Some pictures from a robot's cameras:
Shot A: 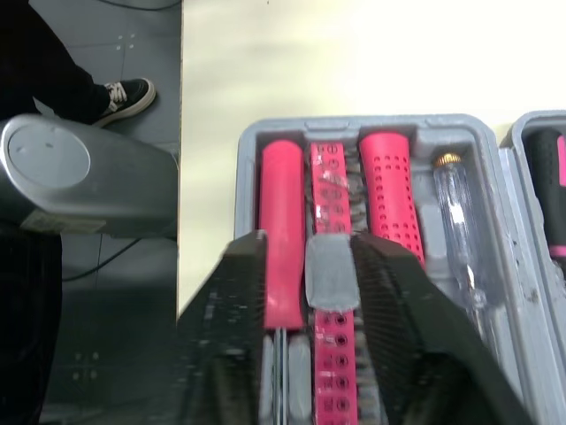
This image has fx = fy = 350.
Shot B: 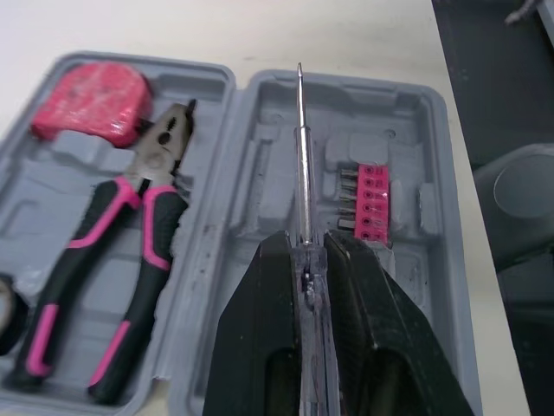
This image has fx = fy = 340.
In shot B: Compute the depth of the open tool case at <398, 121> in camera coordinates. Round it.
21 centimetres.
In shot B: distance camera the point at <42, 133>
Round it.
20 centimetres.
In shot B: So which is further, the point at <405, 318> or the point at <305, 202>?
The point at <305, 202>.
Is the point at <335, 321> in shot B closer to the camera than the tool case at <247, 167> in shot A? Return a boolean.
True
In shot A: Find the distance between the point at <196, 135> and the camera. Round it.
20 centimetres.
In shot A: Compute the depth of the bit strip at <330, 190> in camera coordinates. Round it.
16 centimetres.
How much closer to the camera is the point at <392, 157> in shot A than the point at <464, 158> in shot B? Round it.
5 centimetres.
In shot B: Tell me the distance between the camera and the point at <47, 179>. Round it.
19 centimetres.
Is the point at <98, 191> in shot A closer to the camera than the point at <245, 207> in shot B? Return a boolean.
False
